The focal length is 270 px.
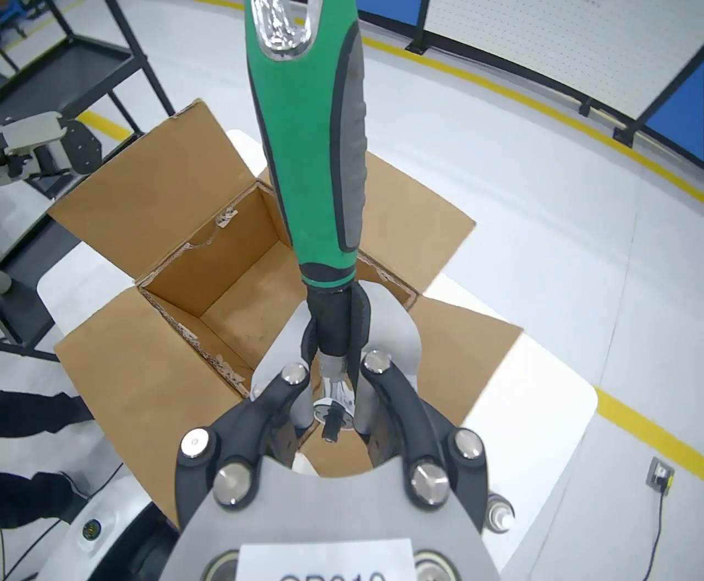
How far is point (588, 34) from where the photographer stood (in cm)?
126.3

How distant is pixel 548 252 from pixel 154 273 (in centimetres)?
154.1

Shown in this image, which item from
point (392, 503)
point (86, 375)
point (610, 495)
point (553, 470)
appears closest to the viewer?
point (392, 503)

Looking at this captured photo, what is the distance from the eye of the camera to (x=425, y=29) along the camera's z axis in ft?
5.714

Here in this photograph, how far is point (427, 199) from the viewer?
0.361 meters

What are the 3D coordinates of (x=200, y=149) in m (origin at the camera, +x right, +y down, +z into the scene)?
(-0.191, -0.192, 0.351)

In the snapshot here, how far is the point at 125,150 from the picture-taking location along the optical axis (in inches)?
11.81

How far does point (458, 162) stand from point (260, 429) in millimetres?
1724

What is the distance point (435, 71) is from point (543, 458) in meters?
2.316

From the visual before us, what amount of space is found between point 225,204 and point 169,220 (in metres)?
0.078

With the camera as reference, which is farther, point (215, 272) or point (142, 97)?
point (142, 97)

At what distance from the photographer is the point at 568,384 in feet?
1.454

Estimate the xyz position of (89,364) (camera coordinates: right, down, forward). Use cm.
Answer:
(-29.4, 8.5, 30.1)

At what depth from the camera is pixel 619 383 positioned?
1017mm

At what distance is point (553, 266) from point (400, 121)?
118.2cm

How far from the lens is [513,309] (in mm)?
1140

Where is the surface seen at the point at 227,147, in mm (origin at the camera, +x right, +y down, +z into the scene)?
(-163, -206, 373)

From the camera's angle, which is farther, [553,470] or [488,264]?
[488,264]

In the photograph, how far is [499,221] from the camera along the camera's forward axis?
1305 millimetres

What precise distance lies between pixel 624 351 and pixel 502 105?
1.601 meters

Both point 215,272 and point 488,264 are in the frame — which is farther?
point 488,264

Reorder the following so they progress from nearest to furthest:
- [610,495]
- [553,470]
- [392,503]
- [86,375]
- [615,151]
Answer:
[392,503] < [86,375] < [553,470] < [610,495] < [615,151]

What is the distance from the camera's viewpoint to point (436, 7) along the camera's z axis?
1590 millimetres
